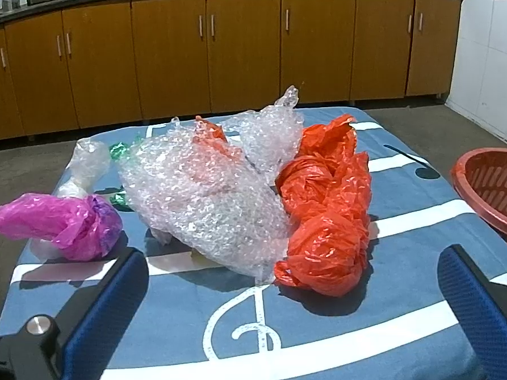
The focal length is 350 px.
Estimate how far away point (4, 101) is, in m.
1.398
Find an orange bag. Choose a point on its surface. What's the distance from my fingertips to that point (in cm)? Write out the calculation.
Where the fingertips would meet: at (295, 245), depth ≈ 13.1 cm
Orange bag: at (340, 250), depth ≈ 26.4 cm
Ahead = object depth − fingertip depth = 26.4 − 13.1 = 13.3 cm
Right of the fingertips ≈ 3.4 cm
Down from the fingertips ≈ 4.0 cm
Distance = √(ahead² + right² + down²) = √(13.3² + 3.4² + 4.0²) = 14.3 cm
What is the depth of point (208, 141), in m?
0.348
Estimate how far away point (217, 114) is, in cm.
182.1
